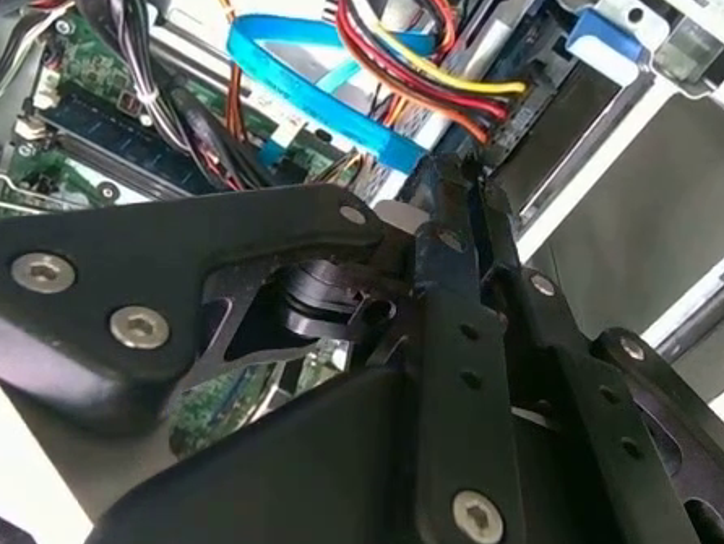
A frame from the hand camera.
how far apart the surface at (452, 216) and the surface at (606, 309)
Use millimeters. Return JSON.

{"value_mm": 130}

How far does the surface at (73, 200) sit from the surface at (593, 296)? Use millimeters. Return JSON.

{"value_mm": 266}

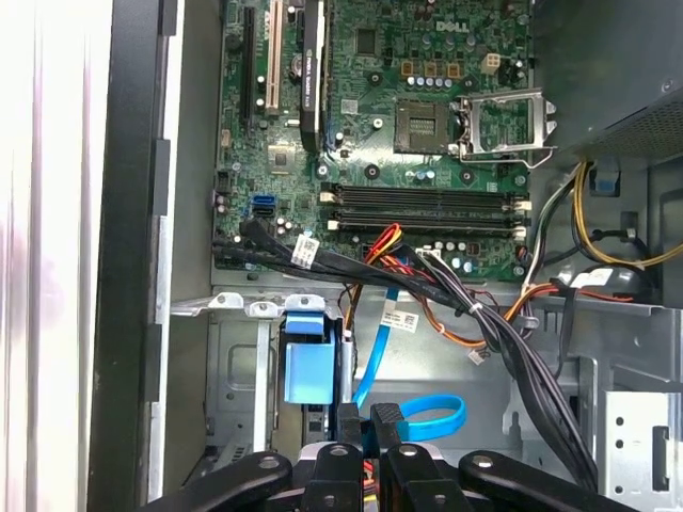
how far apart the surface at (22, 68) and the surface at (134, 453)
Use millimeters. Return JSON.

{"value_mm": 336}

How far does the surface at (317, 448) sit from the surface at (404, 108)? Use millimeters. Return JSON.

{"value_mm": 280}

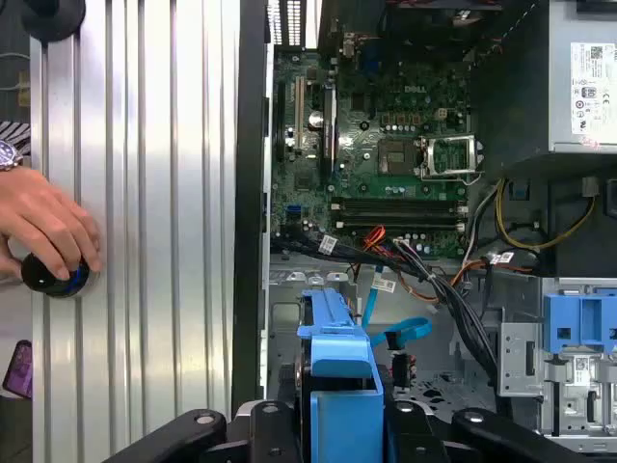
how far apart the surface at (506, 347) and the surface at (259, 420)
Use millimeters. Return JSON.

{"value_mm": 274}

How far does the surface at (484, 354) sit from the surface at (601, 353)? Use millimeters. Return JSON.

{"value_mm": 88}

